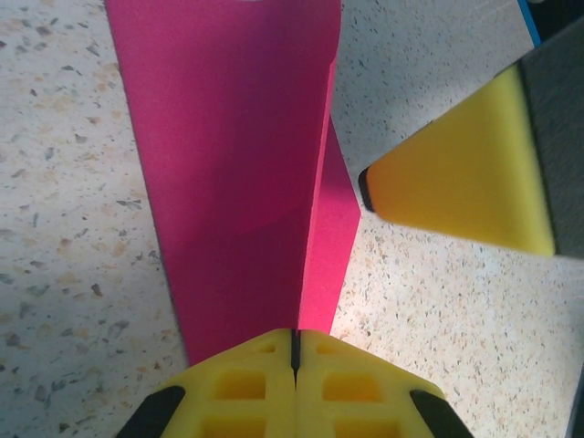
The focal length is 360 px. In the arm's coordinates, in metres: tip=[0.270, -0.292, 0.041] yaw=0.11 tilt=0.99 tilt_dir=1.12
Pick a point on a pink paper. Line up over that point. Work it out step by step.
Pink paper: pixel (228, 79)
Going straight down, the gripper lands at: (242, 345)
Offset right in the image ≈ -0.013 m
Offset up in the image ≈ 0.095 m
Image right, in the arm's axes = (cos(yaw), sin(yaw)) = (cos(0.11), sin(0.11)) = (0.994, 0.110)
Image up, in the arm's axes = (-sin(yaw), cos(yaw)) = (-0.110, 0.994)
Move = offset right × image right + offset up × image up = -0.013 × (0.994, 0.110) + 0.095 × (-0.110, 0.994) = (-0.023, 0.093) m
Target = tip + move = (0.270, -0.292) + (-0.023, 0.093) = (0.247, -0.199) m
Distance to move = √((-0.023)² + 0.093²) = 0.096 m
Lined up before the move (within 0.02 m)? 0.096 ≥ 0.02, so no
